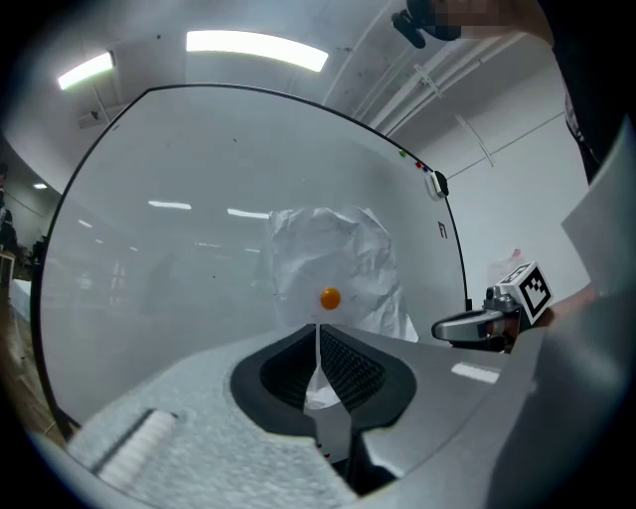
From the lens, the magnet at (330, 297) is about 21.8 centimeters away.
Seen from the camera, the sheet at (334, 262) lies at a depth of 23.8 centimeters.
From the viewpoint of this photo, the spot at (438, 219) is 44.5 centimeters away.
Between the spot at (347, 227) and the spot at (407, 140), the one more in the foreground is the spot at (347, 227).
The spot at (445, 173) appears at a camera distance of 109.4 centimeters.
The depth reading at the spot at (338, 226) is 25.4 centimeters.
